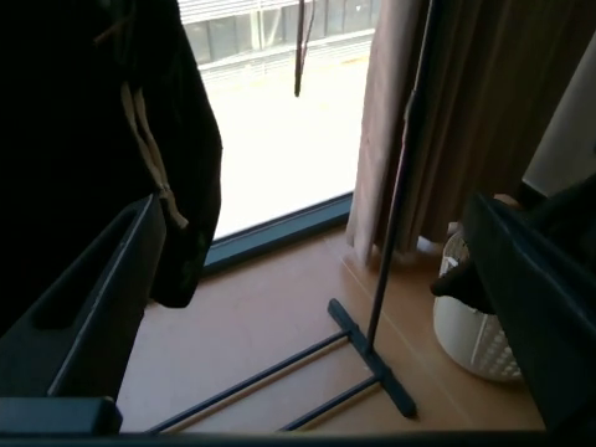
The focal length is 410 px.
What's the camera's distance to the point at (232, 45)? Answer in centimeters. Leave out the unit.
109.3
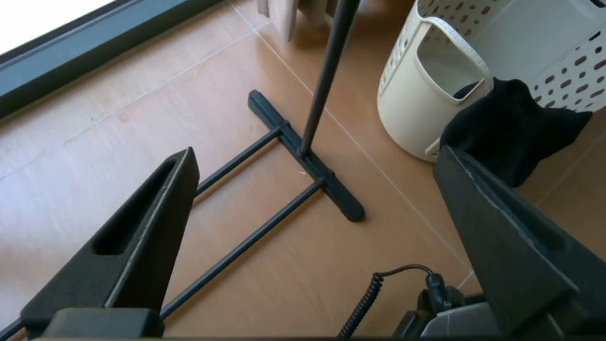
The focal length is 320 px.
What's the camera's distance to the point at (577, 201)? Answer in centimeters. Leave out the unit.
84.6
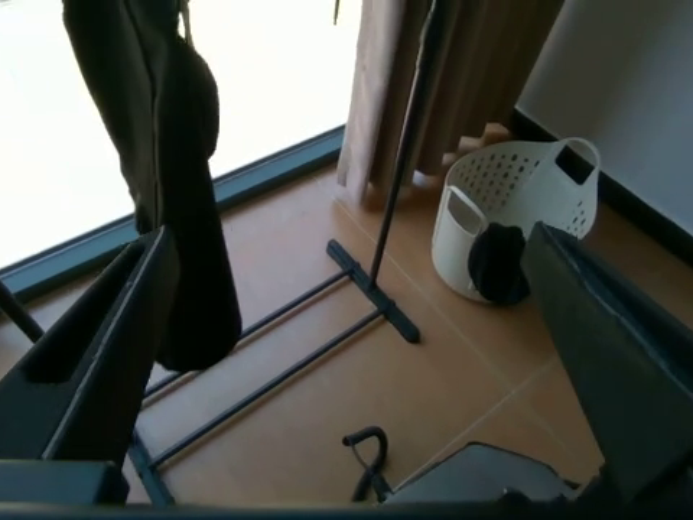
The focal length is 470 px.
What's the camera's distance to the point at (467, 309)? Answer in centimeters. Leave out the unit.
136.8
